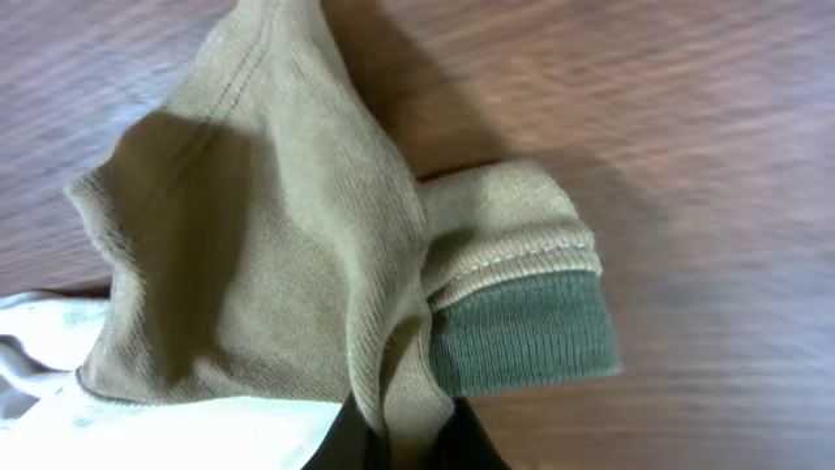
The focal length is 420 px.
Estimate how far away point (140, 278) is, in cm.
8.2
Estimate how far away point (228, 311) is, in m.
0.10
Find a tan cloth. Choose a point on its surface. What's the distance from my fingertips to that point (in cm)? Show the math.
Where the fingertips would meet: at (412, 389), depth ≈ 9.5 cm
Tan cloth: at (268, 226), depth ≈ 9.2 cm
Forward = object depth - fingertip depth = 9.2 - 9.5 = -0.3 cm
Right of the fingertips ≈ -3.2 cm
Down from the fingertips ≈ -3.6 cm
Straight-line distance = √(forward² + right² + down²) = √((-0.3)² + (-3.2)² + (-3.6)²) = 4.8 cm
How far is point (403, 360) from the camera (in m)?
0.08
